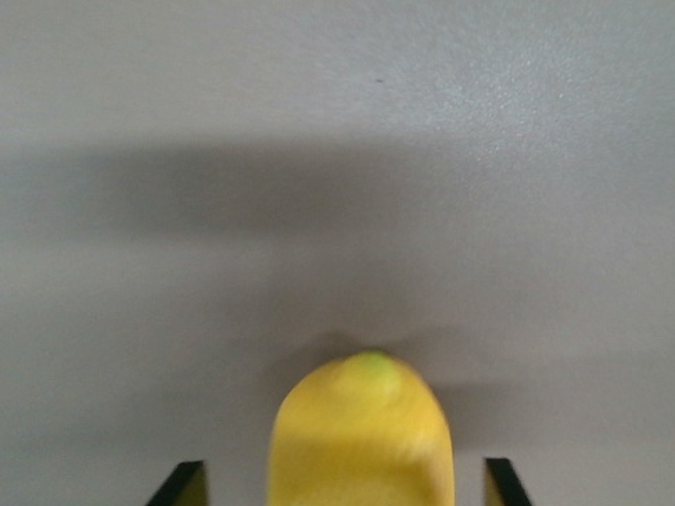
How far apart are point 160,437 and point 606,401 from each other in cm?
17.0

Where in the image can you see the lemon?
(361, 478)

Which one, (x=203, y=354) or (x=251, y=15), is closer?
(x=251, y=15)

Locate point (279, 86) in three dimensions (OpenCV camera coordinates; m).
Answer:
(-0.018, -0.053, 0.176)

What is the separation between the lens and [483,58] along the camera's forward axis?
6.72 inches

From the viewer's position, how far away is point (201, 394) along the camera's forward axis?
7.87 inches

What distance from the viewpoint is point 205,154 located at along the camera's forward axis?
0.596 ft

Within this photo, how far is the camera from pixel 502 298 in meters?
0.187

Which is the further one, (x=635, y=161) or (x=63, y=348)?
(x=63, y=348)

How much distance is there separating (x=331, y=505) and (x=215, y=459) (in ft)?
0.232

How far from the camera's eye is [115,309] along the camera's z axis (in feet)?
0.638

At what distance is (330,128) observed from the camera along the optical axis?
0.178m

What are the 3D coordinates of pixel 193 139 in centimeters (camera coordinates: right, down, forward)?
(-4.7, -3.7, 18.1)

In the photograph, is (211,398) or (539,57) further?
(211,398)

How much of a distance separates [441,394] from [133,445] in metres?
0.118

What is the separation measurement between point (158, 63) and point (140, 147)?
0.090 feet

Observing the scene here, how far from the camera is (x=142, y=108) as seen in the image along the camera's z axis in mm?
180

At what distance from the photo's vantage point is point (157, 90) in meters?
0.178
